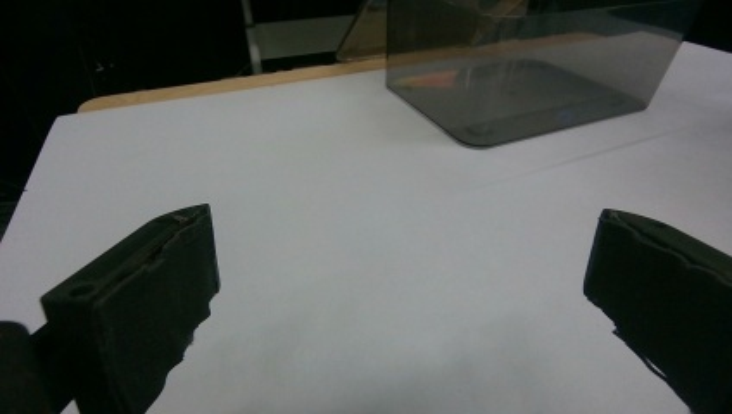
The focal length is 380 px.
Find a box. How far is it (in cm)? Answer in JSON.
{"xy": [517, 69], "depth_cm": 26.9}
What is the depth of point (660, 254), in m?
0.070
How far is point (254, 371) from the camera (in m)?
0.160
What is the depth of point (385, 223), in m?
0.233
